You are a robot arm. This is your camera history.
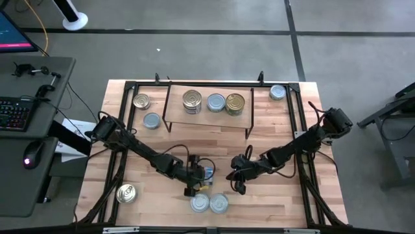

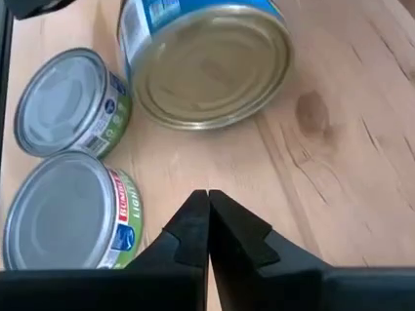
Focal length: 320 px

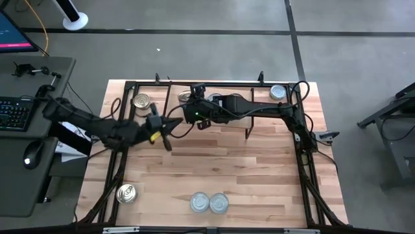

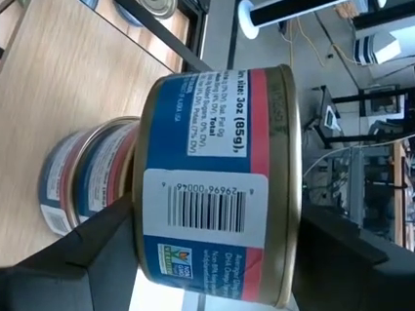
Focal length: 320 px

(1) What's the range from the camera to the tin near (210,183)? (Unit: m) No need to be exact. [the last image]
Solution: Approx. 0.08 metres
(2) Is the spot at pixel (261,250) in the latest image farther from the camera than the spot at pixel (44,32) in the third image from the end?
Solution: No
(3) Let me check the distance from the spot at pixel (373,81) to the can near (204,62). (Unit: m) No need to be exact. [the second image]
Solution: Approx. 0.09 metres
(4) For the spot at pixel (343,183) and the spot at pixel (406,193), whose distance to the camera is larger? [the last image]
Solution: The spot at pixel (343,183)
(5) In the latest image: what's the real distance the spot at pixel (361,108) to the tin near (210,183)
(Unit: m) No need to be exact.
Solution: Approx. 3.98 metres
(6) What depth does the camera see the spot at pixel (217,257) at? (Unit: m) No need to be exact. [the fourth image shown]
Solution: Approx. 0.08 metres
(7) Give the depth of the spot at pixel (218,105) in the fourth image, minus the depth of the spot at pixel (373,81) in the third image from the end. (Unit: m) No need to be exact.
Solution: -0.09 metres
